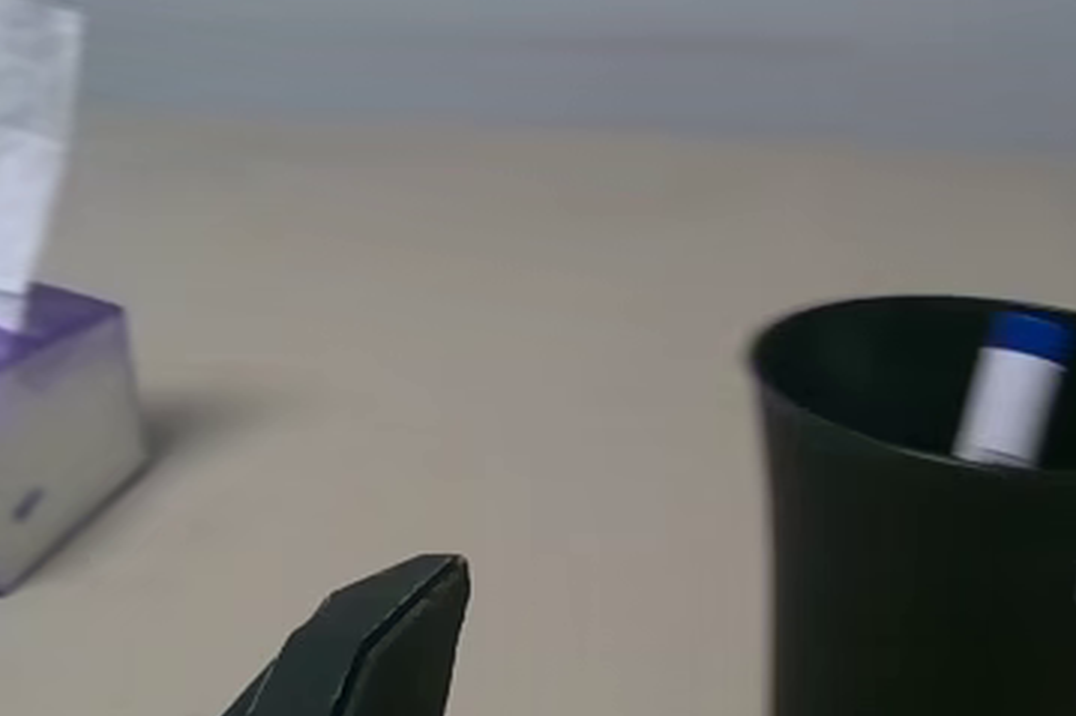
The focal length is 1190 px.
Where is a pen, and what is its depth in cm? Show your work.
Position in the image: (1011, 384)
Edge pixels: (971, 377), (1054, 401)
Size in pixels = sqrt((1054 - 971)^2 + (401 - 377)^2) = 86 px
Real size: about 1.6 cm
Depth = focal length * real size / size in pixels = 1190 * 1.6 / 86 = 22.1 cm
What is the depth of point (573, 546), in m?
0.377
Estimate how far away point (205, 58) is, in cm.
142.3
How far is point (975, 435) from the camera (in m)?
0.225
